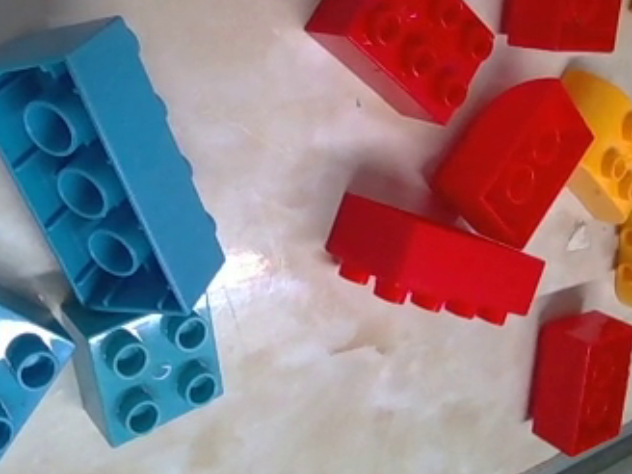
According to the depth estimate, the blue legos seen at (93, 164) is 15.9 centimeters from the camera.
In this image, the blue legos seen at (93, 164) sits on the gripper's left.
